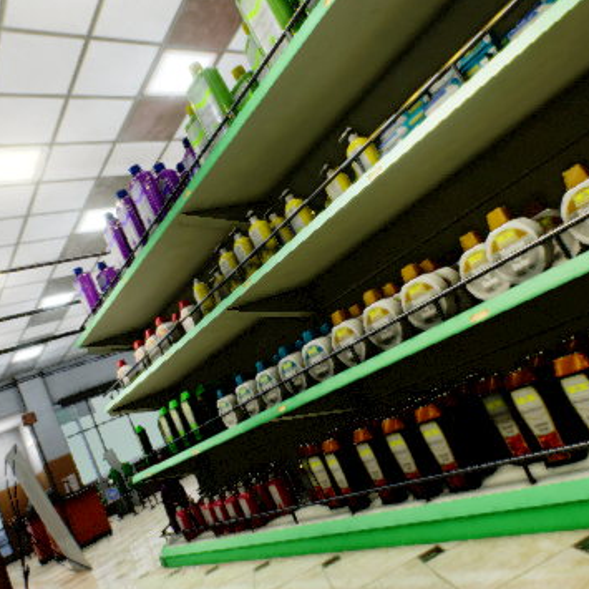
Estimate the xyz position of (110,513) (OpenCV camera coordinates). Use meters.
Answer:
(-5.60, 6.67, 15.94)

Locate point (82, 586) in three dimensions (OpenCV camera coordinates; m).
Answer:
(-2.11, 2.90, 5.19)

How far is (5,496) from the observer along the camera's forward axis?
56.2ft

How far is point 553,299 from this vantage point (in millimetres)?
2142

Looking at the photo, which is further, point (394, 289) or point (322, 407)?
point (322, 407)

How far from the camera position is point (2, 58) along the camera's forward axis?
527 centimetres

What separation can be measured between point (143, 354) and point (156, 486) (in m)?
14.9

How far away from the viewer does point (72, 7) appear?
5.11m

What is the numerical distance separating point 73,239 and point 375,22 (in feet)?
28.2

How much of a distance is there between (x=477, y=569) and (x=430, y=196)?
4.96 ft

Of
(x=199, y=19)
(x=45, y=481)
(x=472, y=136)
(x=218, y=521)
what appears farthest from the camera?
(x=45, y=481)

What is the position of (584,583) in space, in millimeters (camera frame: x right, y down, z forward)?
(739, 736, 1362)

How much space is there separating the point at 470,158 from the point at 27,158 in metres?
6.38

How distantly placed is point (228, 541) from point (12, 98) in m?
5.23

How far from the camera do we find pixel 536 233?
1626 millimetres

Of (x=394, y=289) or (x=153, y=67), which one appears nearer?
(x=394, y=289)

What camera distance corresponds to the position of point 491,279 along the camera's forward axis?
188 centimetres

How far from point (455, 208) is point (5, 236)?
8.01m

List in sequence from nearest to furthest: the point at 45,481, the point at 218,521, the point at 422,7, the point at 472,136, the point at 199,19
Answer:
the point at 472,136, the point at 422,7, the point at 218,521, the point at 199,19, the point at 45,481

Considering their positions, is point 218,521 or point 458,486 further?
point 218,521

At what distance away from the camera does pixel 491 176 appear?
2.21 m

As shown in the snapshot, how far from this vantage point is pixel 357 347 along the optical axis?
2253 mm

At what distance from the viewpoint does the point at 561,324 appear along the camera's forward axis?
215 cm
